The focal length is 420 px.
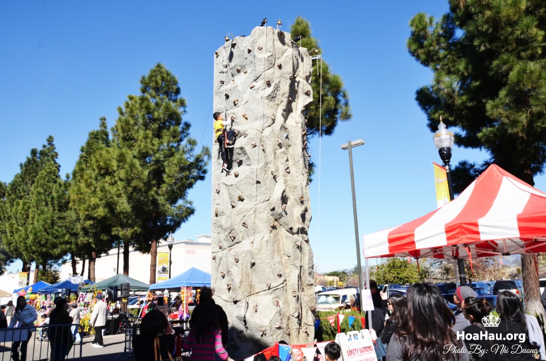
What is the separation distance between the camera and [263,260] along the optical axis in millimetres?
8234

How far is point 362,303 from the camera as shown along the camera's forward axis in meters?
7.89

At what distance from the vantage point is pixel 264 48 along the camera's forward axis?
9289 millimetres

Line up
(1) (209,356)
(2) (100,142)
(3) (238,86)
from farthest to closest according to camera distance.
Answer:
1. (2) (100,142)
2. (3) (238,86)
3. (1) (209,356)

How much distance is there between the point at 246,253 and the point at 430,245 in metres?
3.43

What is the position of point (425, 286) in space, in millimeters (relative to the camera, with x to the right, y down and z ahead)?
(1054, 730, 2896)

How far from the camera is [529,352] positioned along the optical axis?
438cm

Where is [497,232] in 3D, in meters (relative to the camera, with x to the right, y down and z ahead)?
(3.39, 0.79, 6.34)

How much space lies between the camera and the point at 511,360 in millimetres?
4270

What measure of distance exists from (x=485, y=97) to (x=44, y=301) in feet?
80.1

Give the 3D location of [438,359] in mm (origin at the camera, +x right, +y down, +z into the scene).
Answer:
(1035, 1119, 2621)

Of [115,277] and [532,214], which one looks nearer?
[532,214]

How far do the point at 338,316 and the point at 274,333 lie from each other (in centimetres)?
191

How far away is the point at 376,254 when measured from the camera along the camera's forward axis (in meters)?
8.09

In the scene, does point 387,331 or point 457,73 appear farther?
point 457,73

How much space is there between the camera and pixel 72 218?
32.9 metres

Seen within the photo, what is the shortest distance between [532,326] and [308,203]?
5.37 m

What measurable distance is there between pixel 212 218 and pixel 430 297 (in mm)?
6827

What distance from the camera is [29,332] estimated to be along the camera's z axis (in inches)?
361

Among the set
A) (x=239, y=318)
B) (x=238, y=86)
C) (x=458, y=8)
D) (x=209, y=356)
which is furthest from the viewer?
(x=458, y=8)

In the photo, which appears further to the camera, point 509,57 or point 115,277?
point 115,277

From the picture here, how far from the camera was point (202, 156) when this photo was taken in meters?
24.2

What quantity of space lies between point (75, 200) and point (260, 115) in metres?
25.1
